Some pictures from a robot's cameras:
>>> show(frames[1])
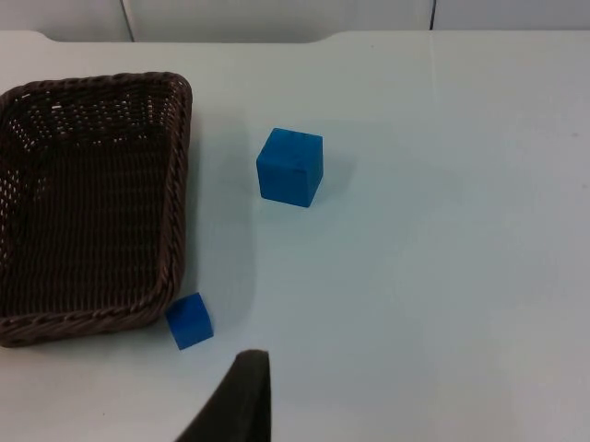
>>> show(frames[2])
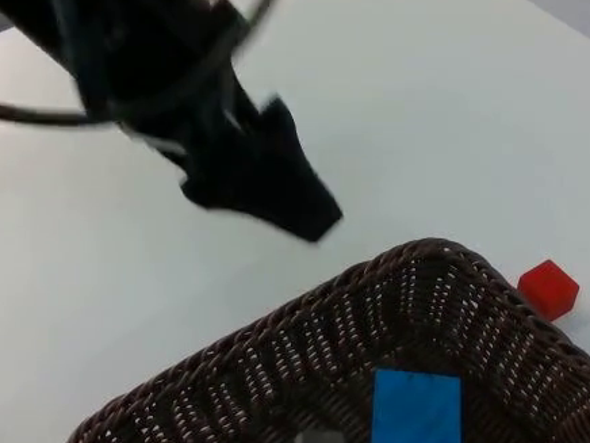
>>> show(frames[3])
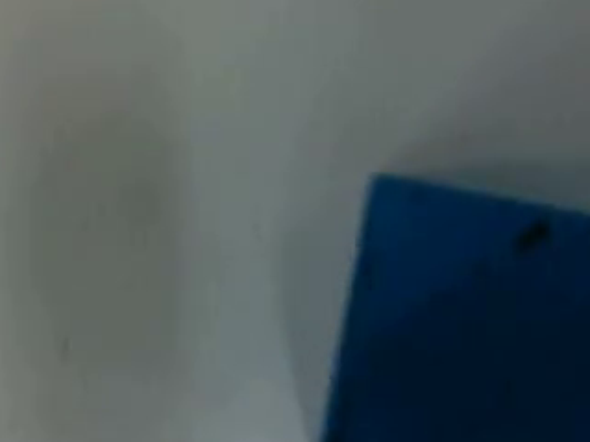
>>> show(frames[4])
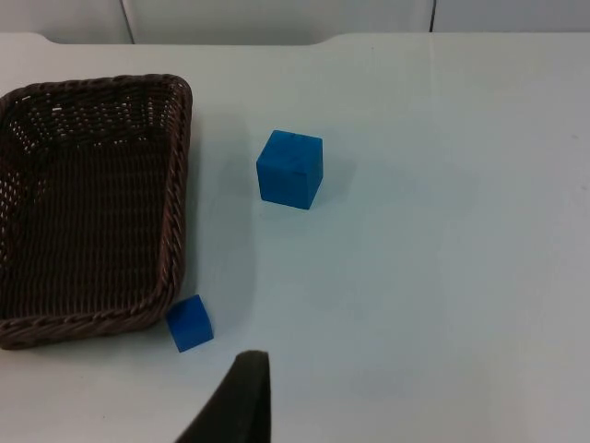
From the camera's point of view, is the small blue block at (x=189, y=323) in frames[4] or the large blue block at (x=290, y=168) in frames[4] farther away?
the large blue block
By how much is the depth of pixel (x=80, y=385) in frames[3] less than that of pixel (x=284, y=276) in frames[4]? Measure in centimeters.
30 cm
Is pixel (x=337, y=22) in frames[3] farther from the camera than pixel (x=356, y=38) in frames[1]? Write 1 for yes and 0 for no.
0
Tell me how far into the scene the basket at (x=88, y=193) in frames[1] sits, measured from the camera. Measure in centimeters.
54 cm
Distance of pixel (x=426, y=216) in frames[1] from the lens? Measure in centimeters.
51 cm
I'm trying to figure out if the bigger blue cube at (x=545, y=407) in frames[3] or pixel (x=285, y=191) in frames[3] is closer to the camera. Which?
the bigger blue cube at (x=545, y=407) in frames[3]
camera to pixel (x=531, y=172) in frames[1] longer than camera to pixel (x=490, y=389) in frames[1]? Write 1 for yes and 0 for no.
1
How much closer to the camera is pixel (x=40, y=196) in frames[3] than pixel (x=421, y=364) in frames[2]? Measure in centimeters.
37 cm
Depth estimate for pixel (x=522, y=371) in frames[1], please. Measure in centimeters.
41 cm
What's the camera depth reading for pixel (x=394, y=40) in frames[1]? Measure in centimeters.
71 cm
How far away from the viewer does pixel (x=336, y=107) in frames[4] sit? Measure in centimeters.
63 cm
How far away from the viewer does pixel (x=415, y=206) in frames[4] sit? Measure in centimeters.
53 cm
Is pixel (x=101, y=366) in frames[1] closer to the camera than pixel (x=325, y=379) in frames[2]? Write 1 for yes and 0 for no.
1
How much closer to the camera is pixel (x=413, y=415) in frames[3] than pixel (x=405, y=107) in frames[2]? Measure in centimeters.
61 cm
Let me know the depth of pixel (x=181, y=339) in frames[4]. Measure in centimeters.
43 cm
